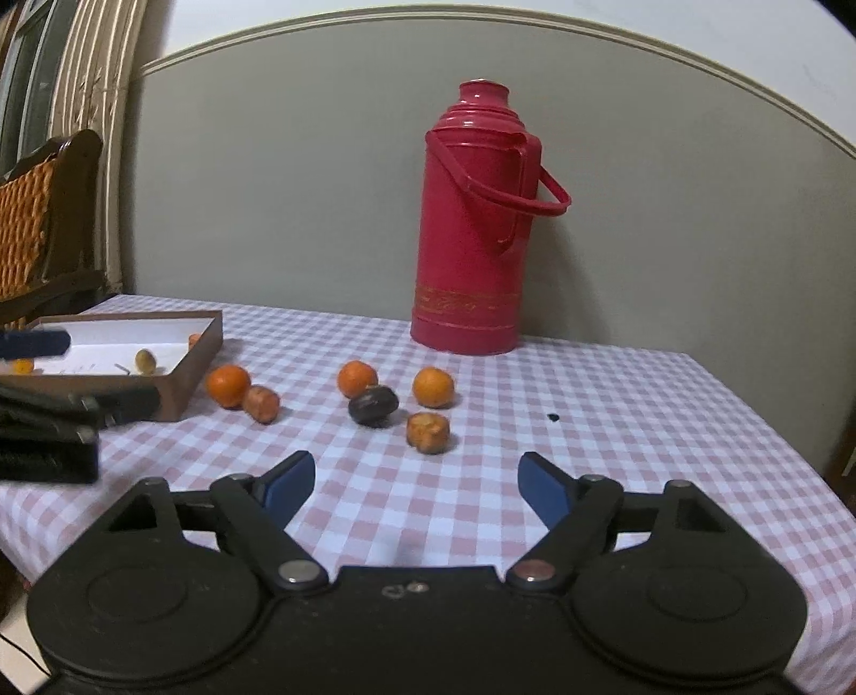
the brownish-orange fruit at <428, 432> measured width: 0.034 meters
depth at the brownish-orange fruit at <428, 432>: 0.289 meters
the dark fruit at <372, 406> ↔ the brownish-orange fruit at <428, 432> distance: 0.053 meters
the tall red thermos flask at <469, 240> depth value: 0.457 meters
